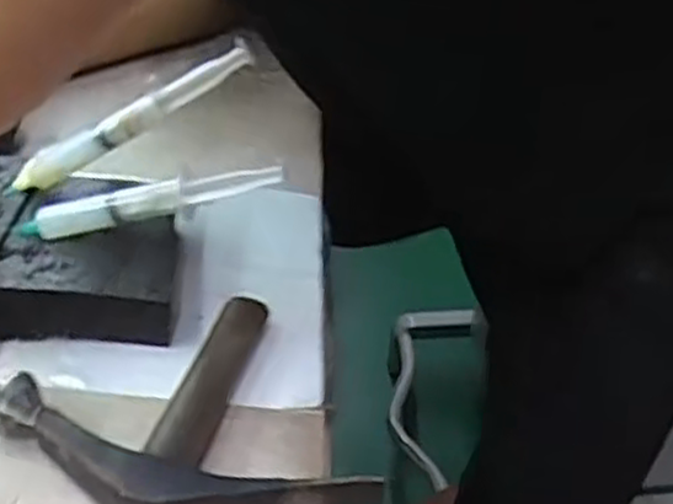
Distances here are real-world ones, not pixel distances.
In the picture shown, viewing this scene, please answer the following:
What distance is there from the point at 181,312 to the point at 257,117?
202mm

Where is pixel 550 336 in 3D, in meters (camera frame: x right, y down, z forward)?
(0.175, 0.069, 0.740)

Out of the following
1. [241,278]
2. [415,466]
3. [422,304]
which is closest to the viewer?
[241,278]

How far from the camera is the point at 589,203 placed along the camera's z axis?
0.688 metres

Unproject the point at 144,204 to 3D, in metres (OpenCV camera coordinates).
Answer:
(-0.094, -0.023, 0.438)

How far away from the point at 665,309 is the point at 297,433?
419 millimetres

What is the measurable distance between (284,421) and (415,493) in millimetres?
817

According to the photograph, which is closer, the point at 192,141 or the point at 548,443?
the point at 192,141

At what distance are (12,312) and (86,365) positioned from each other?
43 mm

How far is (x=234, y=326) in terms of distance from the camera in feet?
1.410

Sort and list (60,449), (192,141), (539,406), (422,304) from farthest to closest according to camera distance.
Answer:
(422,304)
(539,406)
(192,141)
(60,449)

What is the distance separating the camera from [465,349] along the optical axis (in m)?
1.398

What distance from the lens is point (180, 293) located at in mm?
457

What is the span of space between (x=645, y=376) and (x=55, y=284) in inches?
20.29

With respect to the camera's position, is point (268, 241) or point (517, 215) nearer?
point (268, 241)

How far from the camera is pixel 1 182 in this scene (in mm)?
493

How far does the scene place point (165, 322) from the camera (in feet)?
1.438

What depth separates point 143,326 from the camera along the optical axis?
1.440 ft

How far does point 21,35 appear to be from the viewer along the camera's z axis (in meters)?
0.246

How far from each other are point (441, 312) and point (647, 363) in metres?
0.622

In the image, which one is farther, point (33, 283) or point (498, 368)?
point (498, 368)

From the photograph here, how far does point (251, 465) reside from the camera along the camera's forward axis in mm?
399

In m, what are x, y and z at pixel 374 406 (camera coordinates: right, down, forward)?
(0.061, 0.245, 1.431)
